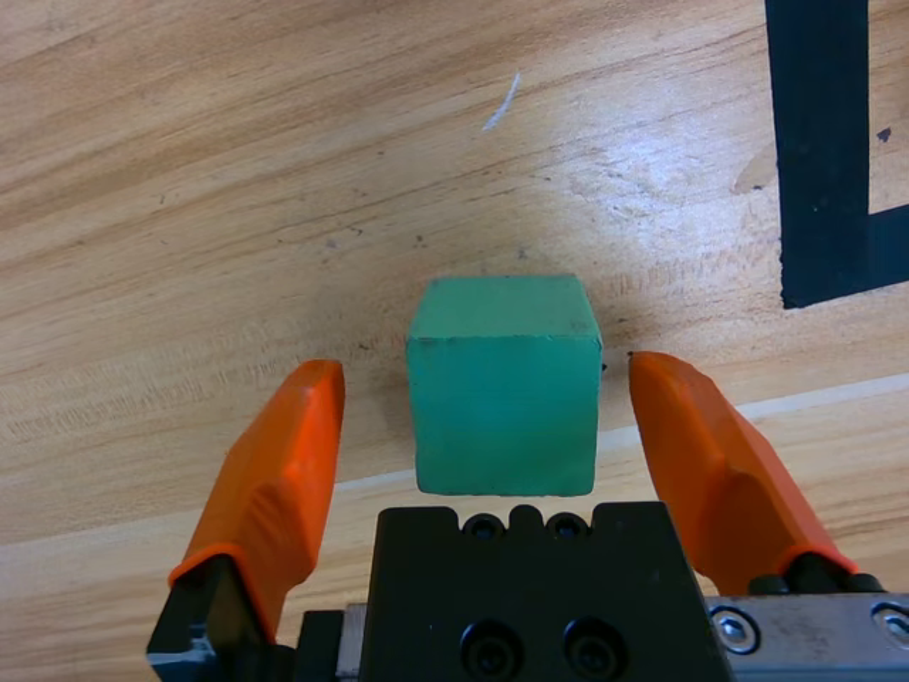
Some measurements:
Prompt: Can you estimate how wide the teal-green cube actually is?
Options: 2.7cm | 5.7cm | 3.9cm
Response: 3.9cm

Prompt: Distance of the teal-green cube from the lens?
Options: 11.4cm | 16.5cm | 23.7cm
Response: 11.4cm

